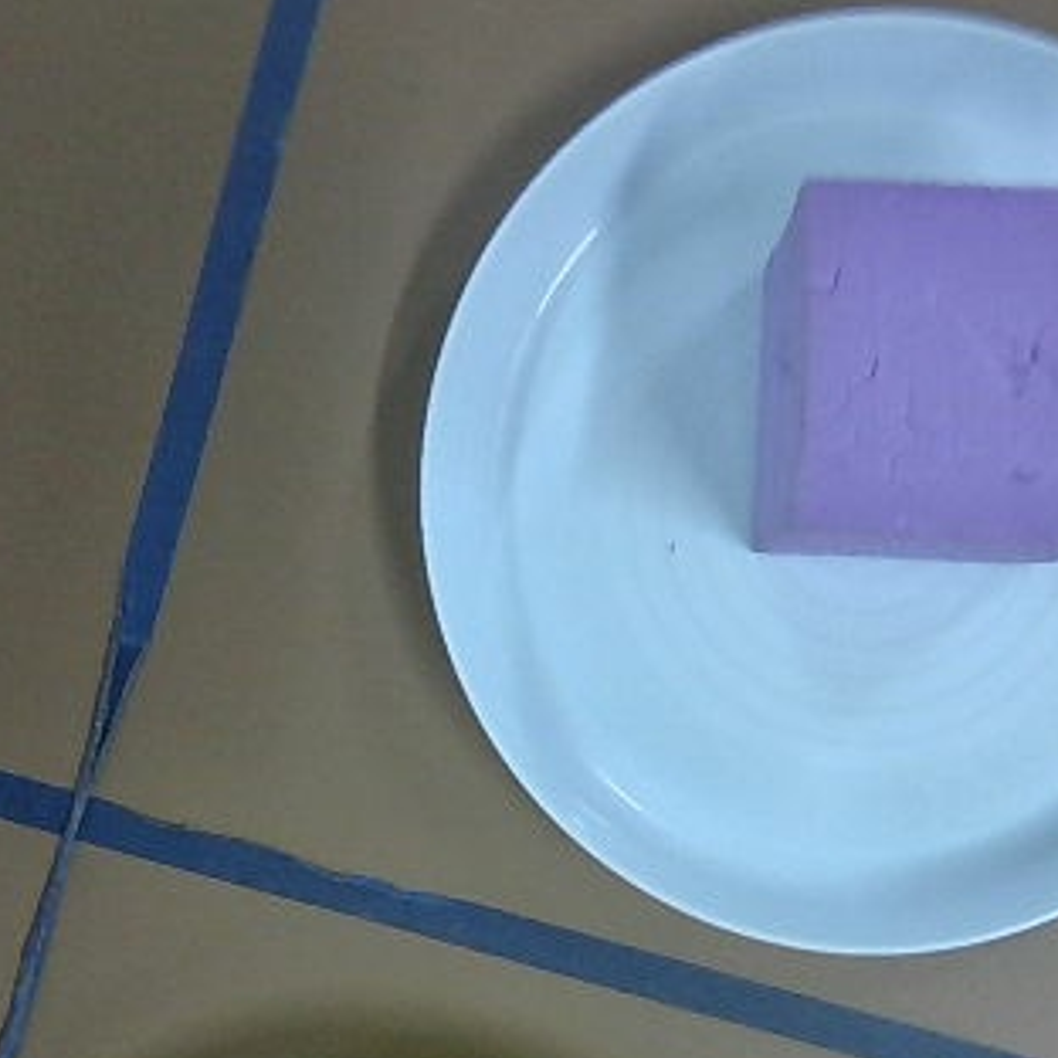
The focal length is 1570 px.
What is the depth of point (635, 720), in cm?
35.3
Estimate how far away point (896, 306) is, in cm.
28.0
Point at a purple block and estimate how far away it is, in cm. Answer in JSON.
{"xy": [944, 323], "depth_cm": 28.0}
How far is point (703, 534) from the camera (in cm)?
35.0
